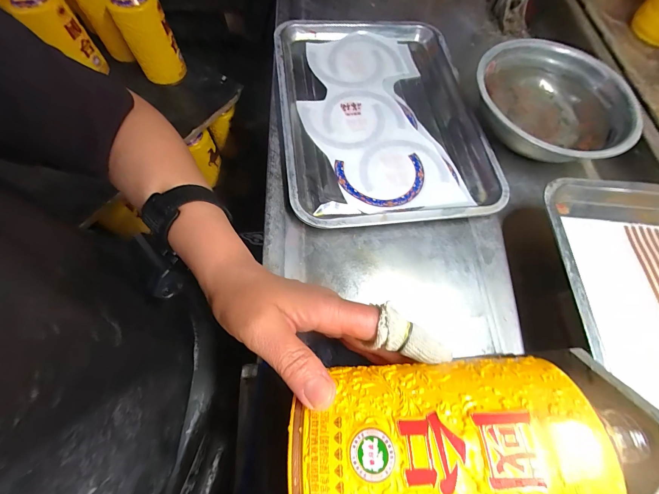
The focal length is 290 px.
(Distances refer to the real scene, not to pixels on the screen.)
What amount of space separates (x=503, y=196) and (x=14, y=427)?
0.43m

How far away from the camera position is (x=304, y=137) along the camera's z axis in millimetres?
381

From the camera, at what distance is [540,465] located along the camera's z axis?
134 millimetres

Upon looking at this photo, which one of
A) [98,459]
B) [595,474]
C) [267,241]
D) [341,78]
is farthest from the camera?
[341,78]

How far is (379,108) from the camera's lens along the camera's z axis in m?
0.43

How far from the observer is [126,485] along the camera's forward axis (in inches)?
7.58

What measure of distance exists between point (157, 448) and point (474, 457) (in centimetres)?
21.4

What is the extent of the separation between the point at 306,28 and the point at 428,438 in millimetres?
552

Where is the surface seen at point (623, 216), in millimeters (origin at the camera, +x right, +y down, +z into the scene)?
(326, -34, 326)

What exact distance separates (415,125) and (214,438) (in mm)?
451

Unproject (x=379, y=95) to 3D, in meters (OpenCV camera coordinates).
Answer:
(0.074, -0.227, 0.438)

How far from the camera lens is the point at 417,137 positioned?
409 millimetres

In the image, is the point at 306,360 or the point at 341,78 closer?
the point at 306,360

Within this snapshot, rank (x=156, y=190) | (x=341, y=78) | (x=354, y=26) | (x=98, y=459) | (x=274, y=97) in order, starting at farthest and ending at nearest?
(x=354, y=26) → (x=341, y=78) → (x=274, y=97) → (x=156, y=190) → (x=98, y=459)

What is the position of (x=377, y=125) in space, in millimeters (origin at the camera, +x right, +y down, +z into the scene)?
(67, -170, 411)

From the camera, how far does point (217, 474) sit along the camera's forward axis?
0.28 m

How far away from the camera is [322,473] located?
0.468 feet

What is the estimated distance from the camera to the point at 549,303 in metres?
0.33

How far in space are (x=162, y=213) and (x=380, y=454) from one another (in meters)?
0.23

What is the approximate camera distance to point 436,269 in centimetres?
33.0

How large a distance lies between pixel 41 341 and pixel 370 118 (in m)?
0.41

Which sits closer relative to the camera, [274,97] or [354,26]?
[274,97]
